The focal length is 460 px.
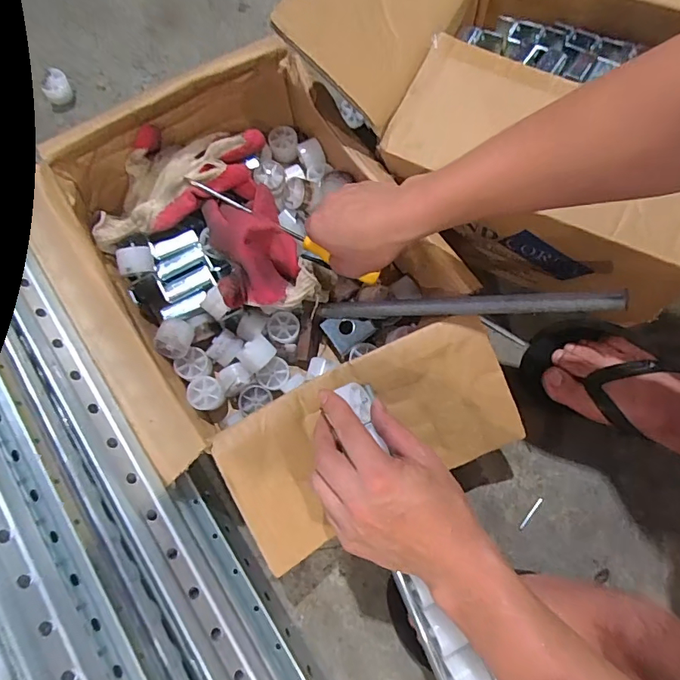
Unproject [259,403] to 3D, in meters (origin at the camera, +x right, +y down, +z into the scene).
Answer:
(-0.083, 0.066, 0.475)

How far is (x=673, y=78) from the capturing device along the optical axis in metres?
0.23

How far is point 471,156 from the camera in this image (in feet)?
1.04

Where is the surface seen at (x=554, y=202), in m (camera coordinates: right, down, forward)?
(0.142, -0.091, 0.306)

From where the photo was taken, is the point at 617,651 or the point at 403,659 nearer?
the point at 617,651

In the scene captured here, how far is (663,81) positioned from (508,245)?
0.22m

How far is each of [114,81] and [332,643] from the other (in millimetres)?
741

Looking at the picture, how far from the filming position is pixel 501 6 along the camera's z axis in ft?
1.77

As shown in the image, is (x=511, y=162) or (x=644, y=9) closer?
(x=511, y=162)

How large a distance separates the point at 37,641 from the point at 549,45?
27.84 inches

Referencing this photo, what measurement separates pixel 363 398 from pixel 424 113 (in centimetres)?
27.5

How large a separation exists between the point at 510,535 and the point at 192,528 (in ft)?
1.02

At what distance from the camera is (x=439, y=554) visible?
0.30 meters

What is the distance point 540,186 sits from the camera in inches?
11.65

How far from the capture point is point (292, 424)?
0.40m

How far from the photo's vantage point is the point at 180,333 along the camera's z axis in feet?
1.51

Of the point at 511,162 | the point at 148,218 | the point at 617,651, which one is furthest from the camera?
the point at 148,218

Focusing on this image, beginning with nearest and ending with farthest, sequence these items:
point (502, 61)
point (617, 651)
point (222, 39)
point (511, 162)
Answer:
point (511, 162), point (617, 651), point (502, 61), point (222, 39)

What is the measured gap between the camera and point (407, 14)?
0.47 meters

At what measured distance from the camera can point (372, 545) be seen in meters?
0.31

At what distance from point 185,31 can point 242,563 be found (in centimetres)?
70.5

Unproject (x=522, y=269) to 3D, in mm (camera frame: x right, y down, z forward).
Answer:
(191, -74, 484)
